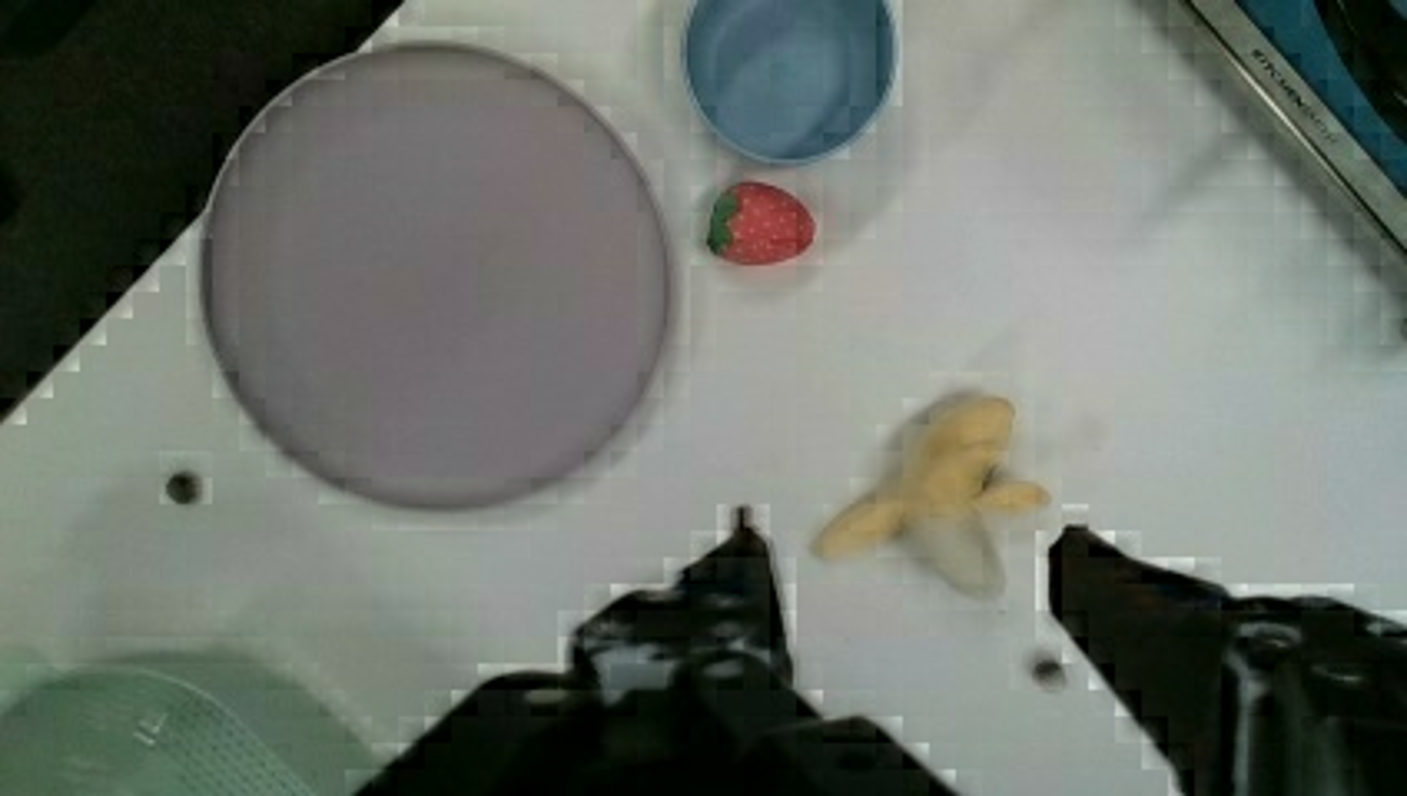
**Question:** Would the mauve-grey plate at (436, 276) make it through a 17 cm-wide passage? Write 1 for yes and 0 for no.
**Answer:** 0

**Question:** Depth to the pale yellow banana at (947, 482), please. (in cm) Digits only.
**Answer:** 57.6

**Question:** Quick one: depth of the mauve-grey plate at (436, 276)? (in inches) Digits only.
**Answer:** 22.4

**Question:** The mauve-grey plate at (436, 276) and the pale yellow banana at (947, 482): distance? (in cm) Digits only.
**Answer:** 30.8

